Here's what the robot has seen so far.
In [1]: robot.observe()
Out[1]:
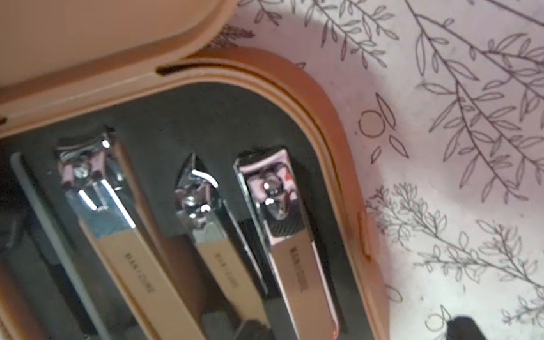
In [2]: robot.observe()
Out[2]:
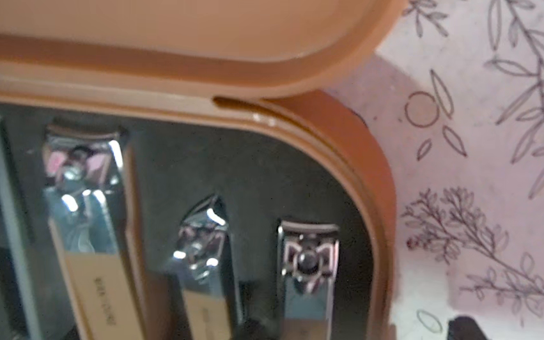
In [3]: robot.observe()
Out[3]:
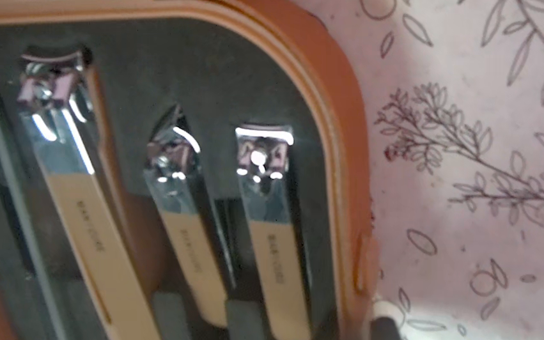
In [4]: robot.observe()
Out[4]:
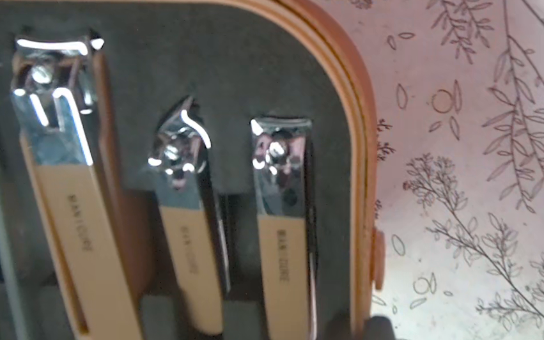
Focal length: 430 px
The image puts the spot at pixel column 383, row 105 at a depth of 14.7 centimeters.
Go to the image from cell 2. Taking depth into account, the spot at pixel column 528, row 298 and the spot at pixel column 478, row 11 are 6.5 centimeters apart.
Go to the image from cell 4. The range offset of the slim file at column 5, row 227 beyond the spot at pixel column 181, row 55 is 2.2 centimeters.
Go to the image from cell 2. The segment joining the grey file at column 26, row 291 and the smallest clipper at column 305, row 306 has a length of 6.7 centimeters.
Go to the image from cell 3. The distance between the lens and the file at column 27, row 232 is 12.0 centimeters.
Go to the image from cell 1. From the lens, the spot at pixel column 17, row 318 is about 14.4 centimeters away.
